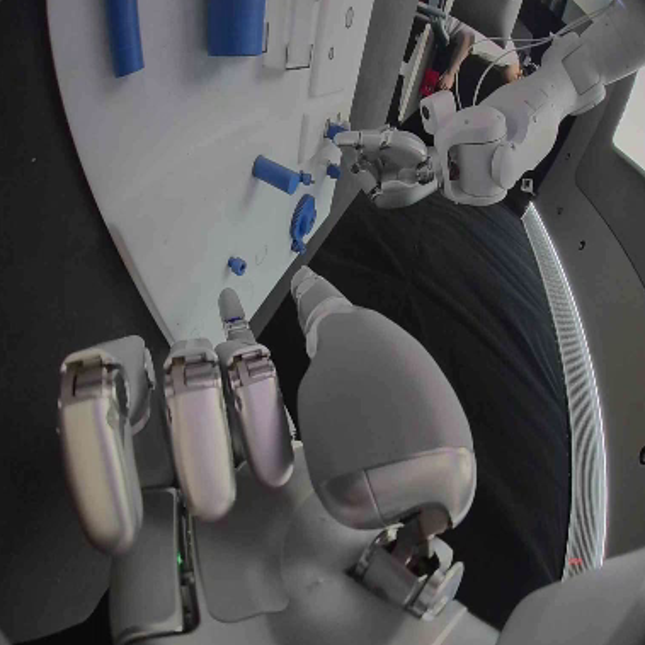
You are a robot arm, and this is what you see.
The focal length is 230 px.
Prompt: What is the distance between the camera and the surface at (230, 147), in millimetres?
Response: 137

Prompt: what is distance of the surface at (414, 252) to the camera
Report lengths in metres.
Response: 1.058

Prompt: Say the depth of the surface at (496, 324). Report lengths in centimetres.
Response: 95.3

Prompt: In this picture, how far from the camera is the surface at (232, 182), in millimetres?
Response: 154

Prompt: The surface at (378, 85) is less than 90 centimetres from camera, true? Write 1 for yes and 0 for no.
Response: 1

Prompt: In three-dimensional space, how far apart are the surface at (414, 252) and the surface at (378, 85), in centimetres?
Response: 74.3

